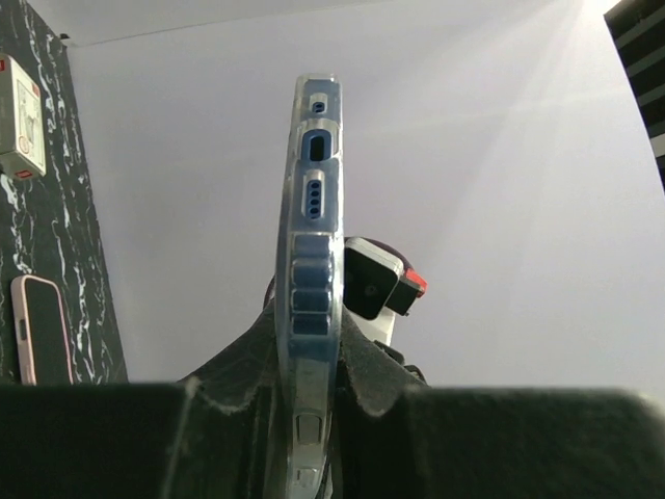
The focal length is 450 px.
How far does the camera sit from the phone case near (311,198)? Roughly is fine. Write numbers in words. eighty-eight millimetres
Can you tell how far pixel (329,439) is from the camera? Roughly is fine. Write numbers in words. one hundred two millimetres
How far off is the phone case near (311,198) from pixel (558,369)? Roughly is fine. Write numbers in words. eight hundred nineteen millimetres
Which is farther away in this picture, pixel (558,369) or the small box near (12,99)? pixel (558,369)
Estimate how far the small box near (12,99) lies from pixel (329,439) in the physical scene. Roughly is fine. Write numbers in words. four hundred eighty-four millimetres
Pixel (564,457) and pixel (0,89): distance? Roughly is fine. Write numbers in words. five hundred forty-five millimetres
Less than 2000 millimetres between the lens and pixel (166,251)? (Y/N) Y
